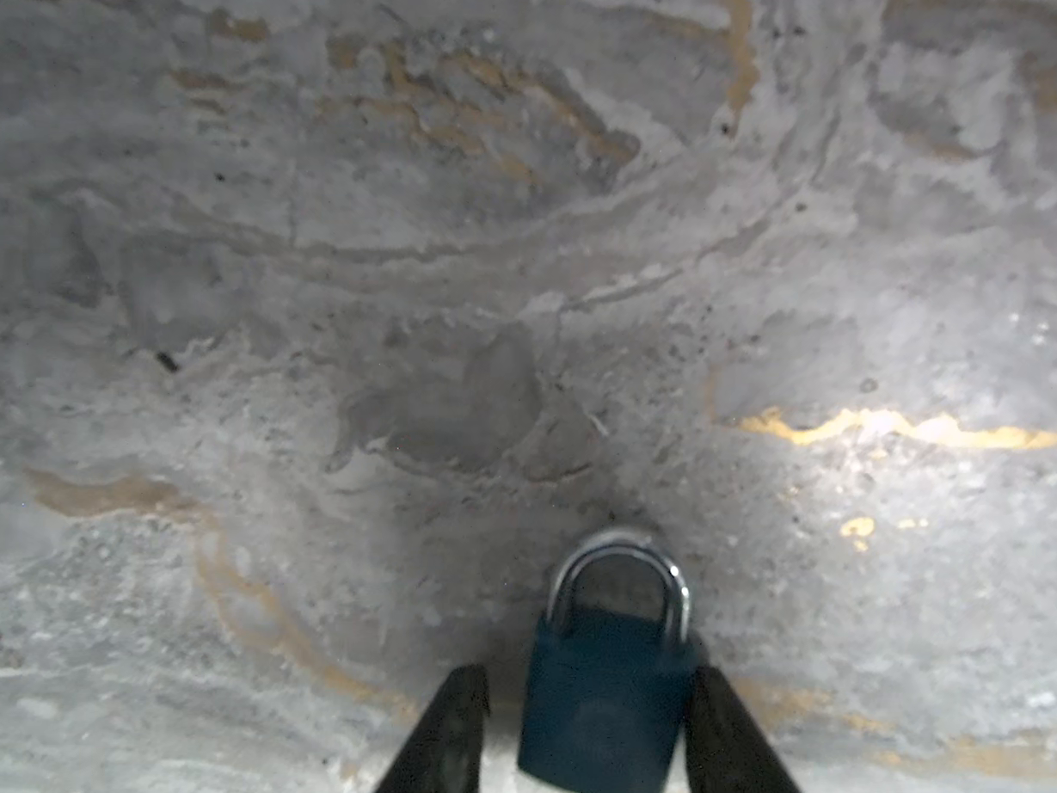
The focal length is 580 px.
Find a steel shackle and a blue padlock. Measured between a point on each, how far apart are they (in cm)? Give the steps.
Steel shackle: at (620, 542), depth: about 8.9 cm
Blue padlock: at (609, 681), depth: about 8.6 cm
Difference across the image: about 1.9 cm
Depth difference = 8.9 - 8.6 = 0.3 cm
Distance = sqrt(difference across the image^2 + depth difference^2) = sqrt(1.9^2 + 0.3^2) = 1.9 cm
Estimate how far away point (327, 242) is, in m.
0.081
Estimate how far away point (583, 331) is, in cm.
8.2
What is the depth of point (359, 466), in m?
0.090
